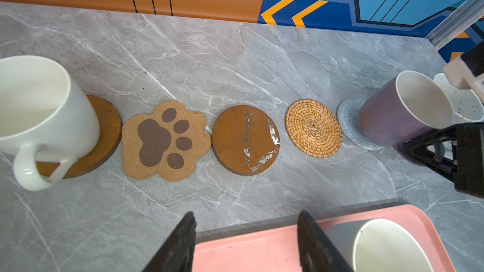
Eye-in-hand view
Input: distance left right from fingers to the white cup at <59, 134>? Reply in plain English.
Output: The sideways correction needed to align the end effector with the white cup at <59, 134> is 17.4 centimeters left.
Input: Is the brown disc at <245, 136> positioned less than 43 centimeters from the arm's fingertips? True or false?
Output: True.
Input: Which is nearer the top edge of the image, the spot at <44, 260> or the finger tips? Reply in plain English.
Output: The finger tips are closer to the top edge than the spot at <44, 260>.
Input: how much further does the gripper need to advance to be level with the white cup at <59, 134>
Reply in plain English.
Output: The forward distance from the fingertips along the tool axis to the white cup at <59, 134> is 9.5 centimeters.
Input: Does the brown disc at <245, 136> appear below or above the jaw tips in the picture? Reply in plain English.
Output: In the picture, the brown disc at <245, 136> is above the jaw tips.
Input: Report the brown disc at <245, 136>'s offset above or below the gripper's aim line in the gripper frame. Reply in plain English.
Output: In gripper coordinates, the vertical correction needed to align with the brown disc at <245, 136> is 8.3 centimeters down.
